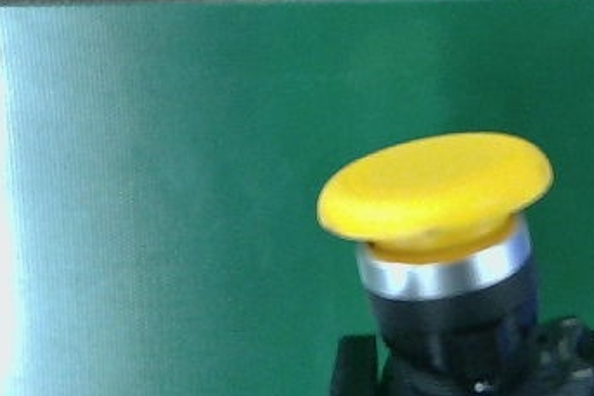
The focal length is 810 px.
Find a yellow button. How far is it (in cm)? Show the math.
Pixel: (435, 198)
Opposite edges: (322, 224), (552, 173)
Span in pixels = √((552 - 322)² + (224 - 173)²) = 236 px
True span ≈ 4.3 cm
Depth = focal length · true span / span in pixels = 810 · 4.3 / 236 = 14.8 cm
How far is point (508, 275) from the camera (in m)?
0.138
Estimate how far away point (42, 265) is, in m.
0.200
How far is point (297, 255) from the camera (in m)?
0.203
